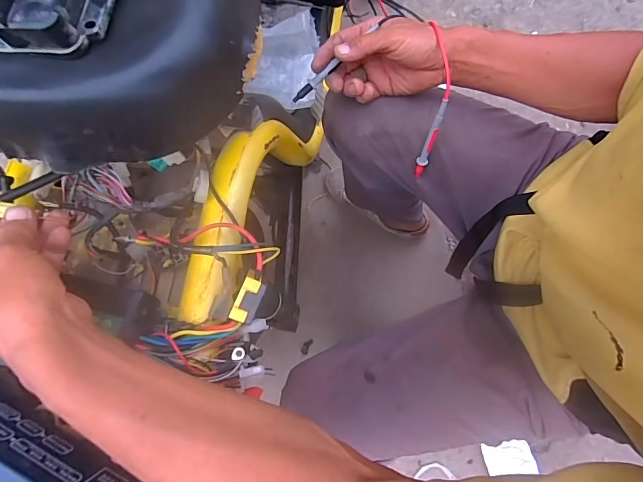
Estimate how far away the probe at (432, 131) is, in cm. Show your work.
Opposite edges: (448, 97), (415, 177)
Actual size ~ 10.4 cm
Apparent size = sqrt((448 - 415)**2 + (177 - 97)**2) = 87 px
Focal length ~ 400 px
Depth = focal length * actual size / apparent size = 400 * 10.4 / 87 = 47.8 cm
